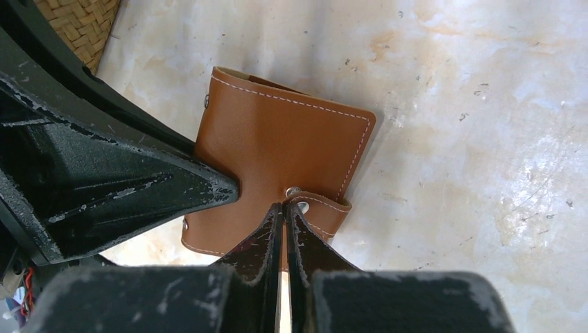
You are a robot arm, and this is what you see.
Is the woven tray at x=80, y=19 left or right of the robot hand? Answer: left
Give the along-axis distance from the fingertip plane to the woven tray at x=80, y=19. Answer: about 120 mm
